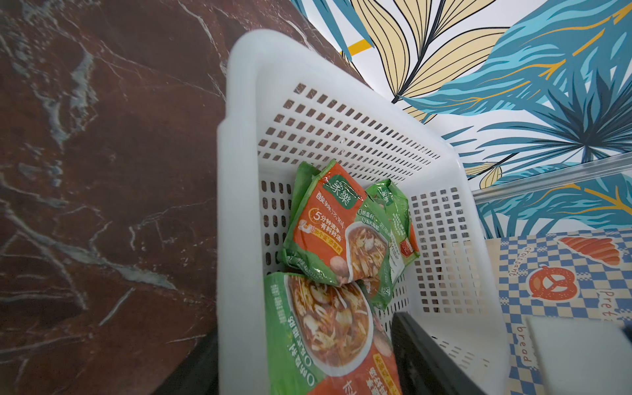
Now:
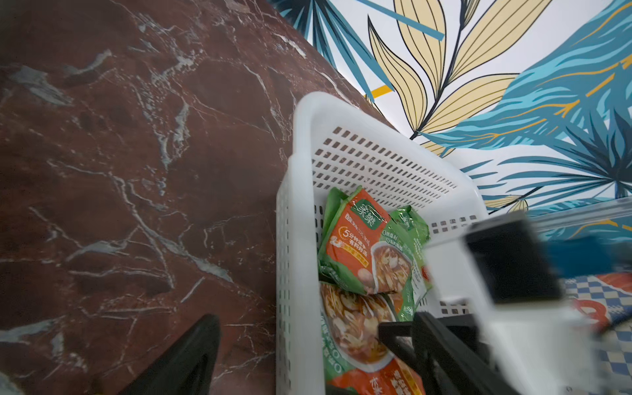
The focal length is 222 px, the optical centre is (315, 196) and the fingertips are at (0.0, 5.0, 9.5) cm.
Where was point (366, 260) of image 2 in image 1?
[339, 246]
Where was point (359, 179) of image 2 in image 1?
[332, 152]
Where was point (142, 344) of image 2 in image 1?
[41, 390]
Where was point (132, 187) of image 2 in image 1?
[3, 177]
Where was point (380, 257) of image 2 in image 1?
[355, 240]
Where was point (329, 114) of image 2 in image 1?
[284, 64]
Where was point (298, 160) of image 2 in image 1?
[233, 125]
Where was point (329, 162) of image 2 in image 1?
[294, 131]
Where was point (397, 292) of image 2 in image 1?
[373, 276]
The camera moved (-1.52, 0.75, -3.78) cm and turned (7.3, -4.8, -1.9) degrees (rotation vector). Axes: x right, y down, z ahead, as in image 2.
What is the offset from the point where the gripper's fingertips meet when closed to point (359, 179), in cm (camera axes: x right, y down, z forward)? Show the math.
Same point in image 1: (332, 152)
Lens distortion: small
Without the rotation = (332, 152) rotated by (-7.3, 4.8, 1.9) degrees = (351, 181)
Shift in x = 351 - 359 = -8 px, too small to triangulate
Estimated depth: about 26.2 cm
Right of the camera = (x - centre x) * depth / focal length = (359 - 315) * 26.2 / 222 = 5.2 cm
Down from the camera = (y - centre y) * depth / focal length = (179 - 196) * 26.2 / 222 = -2.0 cm
Offset = (right, down, depth) - fingertips = (5.2, -2.0, 26.2) - (0.0, 5.0, 9.5) = (5.2, -7.0, 16.7) cm
Would closing now pinch that exact spot? no
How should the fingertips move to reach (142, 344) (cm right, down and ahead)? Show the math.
Same point in image 1: (41, 390)
Lens distortion: small
Without the rotation = (41, 390) rotated by (-7.3, 4.8, 1.9) degrees = (49, 413)
Shift in x = 49 - 142 = -93 px
Pixels from centre = 49 - 315 = -266 px
Depth = (focal length * move right - pixels from centre * move ahead) / shift = (222 * (-1.52) - (-266) * (-3.78)) / (-93) = (-337.44 - 1005.48) / (-93) = -1342.92 / (-93) = 14.4 cm
Right of the camera: about -11.2 cm
Down from the camera: about 9.0 cm
Offset = (right, down, depth) - fingertips = (-11.2, 9.0, 14.4) - (0.0, 5.0, 9.5) = (-11.2, 4.0, 4.9) cm
Would closing now pinch that exact spot? no
